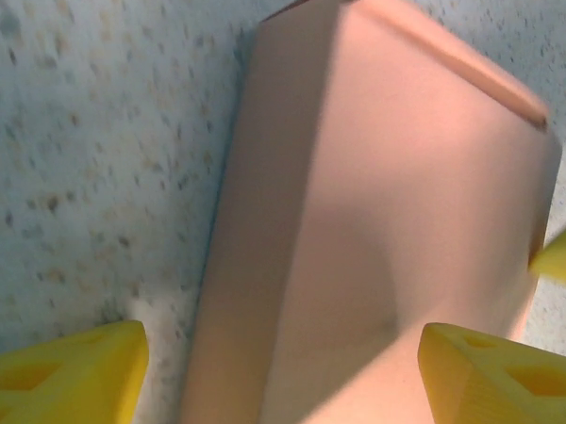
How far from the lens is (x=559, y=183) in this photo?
25.0 centimetres

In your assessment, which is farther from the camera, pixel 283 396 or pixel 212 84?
pixel 212 84

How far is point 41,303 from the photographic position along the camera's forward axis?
87 millimetres

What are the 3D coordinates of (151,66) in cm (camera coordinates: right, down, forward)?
(-3.4, -3.7, 9.3)

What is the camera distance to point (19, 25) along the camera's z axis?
0.077 m

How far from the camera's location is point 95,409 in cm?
7.0

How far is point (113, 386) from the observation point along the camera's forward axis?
77mm

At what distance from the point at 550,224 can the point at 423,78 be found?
224 millimetres

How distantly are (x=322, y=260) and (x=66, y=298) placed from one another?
0.064 m

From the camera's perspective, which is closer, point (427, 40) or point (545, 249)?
point (427, 40)

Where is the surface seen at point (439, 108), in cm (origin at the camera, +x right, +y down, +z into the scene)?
(3.9, -2.6, 9.2)

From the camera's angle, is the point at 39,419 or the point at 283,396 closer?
the point at 39,419

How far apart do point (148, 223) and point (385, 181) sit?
6.2cm

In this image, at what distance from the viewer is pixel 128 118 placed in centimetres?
9.2

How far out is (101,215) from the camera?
0.091 metres

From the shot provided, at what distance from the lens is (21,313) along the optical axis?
0.278 ft

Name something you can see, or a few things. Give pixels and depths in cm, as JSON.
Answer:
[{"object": "box", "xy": [381, 196], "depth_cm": 8.6}]

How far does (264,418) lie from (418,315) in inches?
1.99
